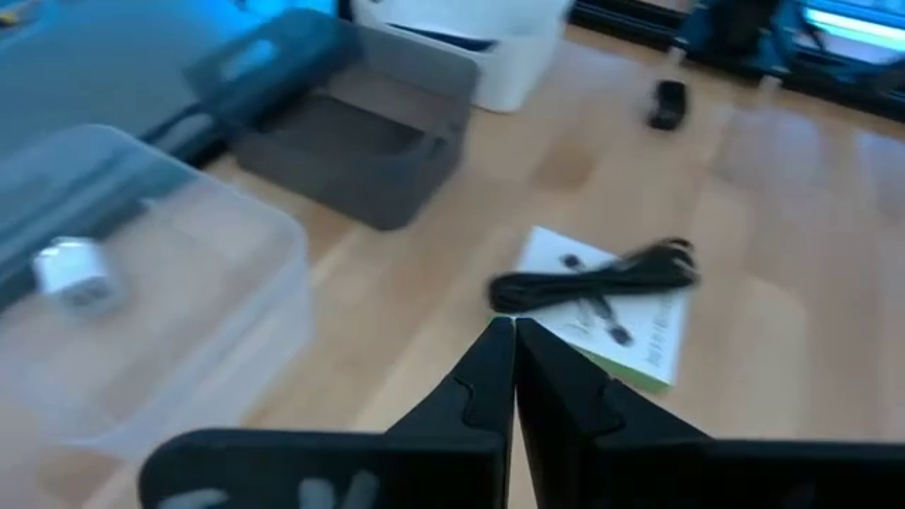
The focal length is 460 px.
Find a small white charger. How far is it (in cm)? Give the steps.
Pixel: (79, 283)
Edges: (54, 242), (98, 314)
Apparent size = √((98 − 54)² + (314 − 242)²) = 84 px
True size ≈ 5.3 cm
Depth = focal length × true size ÷ apparent size = 460 × 5.3 ÷ 84 = 29.0 cm
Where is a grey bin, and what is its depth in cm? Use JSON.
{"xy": [334, 99], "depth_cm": 45.6}
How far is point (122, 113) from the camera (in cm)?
42.9
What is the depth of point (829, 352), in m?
0.312
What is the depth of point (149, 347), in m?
0.289
